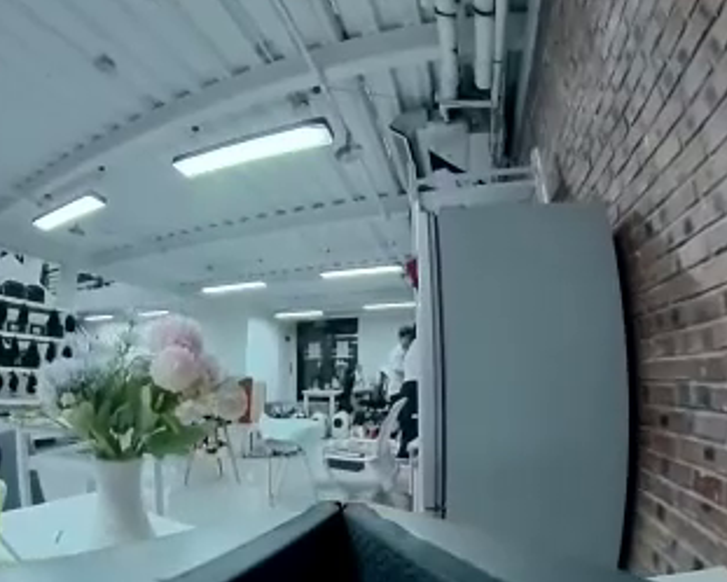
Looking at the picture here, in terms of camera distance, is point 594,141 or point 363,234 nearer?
point 594,141

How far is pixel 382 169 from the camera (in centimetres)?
330.4

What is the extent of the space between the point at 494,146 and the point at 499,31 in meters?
0.904

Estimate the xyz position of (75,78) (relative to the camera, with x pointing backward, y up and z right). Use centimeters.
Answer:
(-185.1, 152.2, -192.2)

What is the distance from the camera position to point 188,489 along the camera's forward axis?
276.8 cm

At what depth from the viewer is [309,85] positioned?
2.031 meters

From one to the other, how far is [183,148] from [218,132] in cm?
41.4

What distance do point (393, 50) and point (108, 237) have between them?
4068 millimetres

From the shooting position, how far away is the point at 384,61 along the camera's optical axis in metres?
1.845

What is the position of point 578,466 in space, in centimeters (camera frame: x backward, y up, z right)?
(-76.7, -43.2, 55.6)

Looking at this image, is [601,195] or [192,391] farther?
[601,195]

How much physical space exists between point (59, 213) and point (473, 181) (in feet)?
12.401

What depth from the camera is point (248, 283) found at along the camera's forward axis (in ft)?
13.911

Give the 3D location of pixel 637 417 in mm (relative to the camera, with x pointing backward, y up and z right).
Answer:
(-827, -334, 775)

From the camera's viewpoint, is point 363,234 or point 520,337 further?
point 363,234

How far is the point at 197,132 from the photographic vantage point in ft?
8.603

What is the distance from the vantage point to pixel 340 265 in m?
4.301

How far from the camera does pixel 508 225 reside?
94.9cm

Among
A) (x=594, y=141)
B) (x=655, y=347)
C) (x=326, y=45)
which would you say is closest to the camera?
(x=655, y=347)

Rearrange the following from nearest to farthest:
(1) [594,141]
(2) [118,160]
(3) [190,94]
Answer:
(1) [594,141] → (3) [190,94] → (2) [118,160]

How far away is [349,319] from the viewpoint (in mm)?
4250

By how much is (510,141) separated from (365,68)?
112.0 cm

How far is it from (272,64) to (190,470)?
12.354 ft
